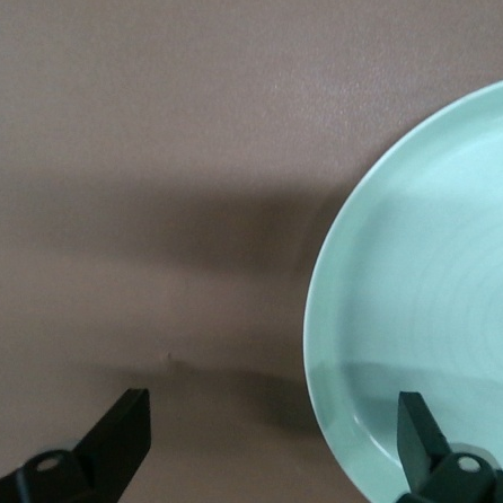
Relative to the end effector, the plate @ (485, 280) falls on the right.
